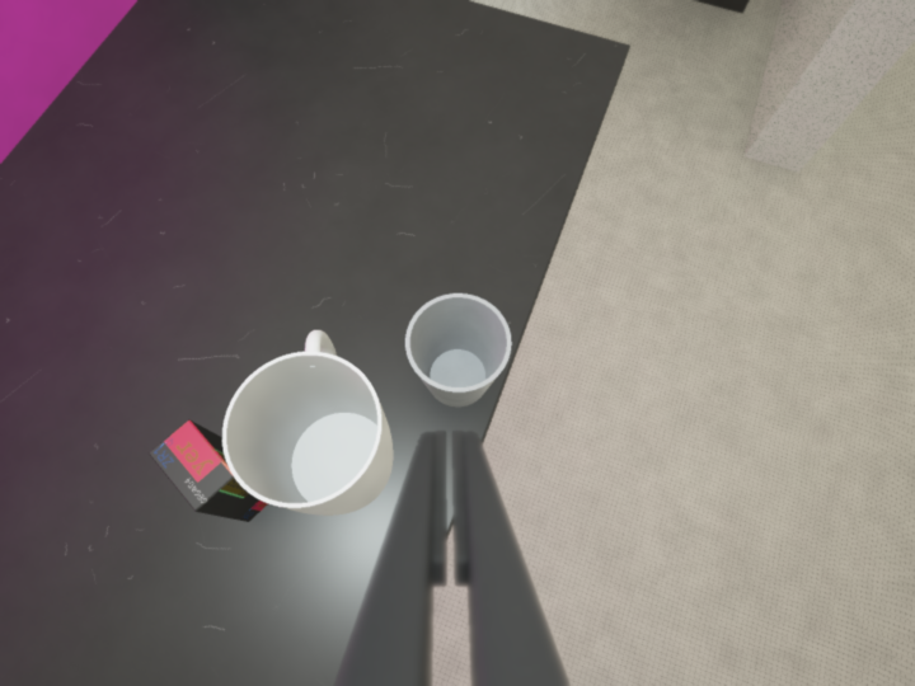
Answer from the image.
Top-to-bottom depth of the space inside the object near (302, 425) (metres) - 0.122 m
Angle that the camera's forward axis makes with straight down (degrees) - 21 deg
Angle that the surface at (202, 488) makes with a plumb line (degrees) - 90 deg
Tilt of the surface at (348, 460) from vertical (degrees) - 90 deg
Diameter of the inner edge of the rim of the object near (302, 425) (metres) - 0.089 m
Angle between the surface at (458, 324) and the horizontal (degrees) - 82 deg
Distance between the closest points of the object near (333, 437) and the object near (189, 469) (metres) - 0.006 m
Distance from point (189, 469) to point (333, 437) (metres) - 0.122 m
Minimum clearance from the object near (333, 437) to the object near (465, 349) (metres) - 0.033 m
